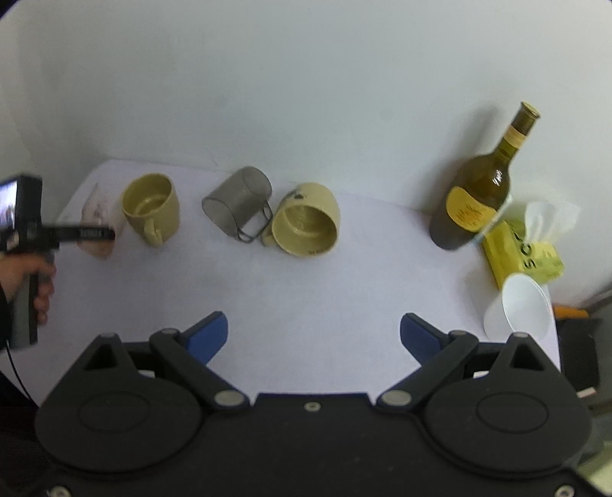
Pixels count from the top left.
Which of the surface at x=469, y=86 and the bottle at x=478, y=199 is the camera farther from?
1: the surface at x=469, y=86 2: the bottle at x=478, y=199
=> 2
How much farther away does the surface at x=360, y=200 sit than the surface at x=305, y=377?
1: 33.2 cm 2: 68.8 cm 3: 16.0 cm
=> 3
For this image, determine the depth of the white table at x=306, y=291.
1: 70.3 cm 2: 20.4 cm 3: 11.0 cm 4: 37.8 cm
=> 4
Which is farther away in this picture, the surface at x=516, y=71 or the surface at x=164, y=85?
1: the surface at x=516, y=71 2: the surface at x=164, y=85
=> 2
